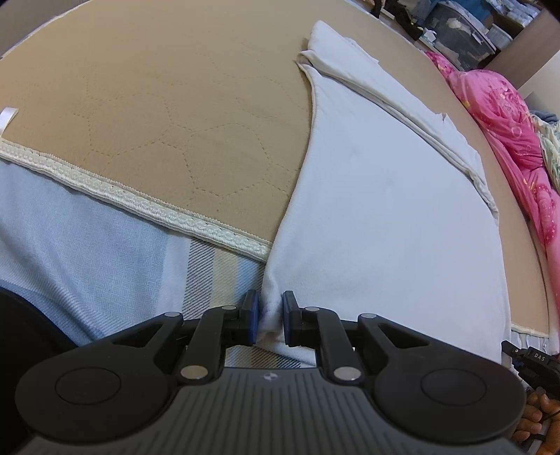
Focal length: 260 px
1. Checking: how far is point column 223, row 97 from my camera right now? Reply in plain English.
24.8 centimetres from the camera.
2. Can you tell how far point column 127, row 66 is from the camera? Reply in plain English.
The depth is 21.5 centimetres.
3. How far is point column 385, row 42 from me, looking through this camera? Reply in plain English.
It's roughly 73.8 centimetres from the lens.
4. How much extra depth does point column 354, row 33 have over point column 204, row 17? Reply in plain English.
Depth difference is 28.3 centimetres.
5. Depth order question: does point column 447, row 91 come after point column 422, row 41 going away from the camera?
No.
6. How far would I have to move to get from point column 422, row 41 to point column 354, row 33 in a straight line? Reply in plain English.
Around 170.4 centimetres.
